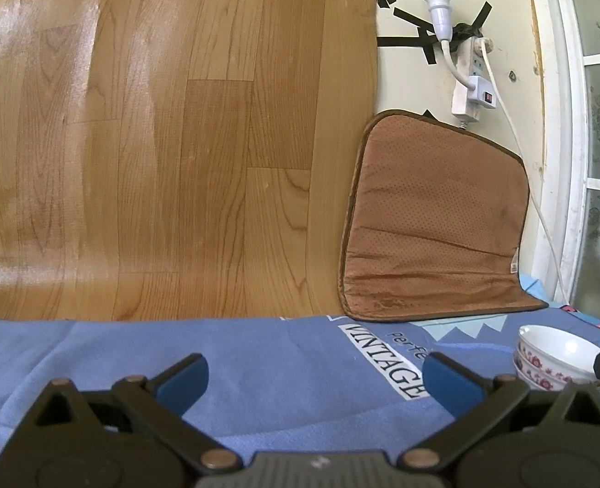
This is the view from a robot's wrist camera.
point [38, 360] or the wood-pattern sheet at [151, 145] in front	point [38, 360]
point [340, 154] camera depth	47cm
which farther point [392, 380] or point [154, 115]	point [154, 115]
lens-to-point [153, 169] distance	42cm
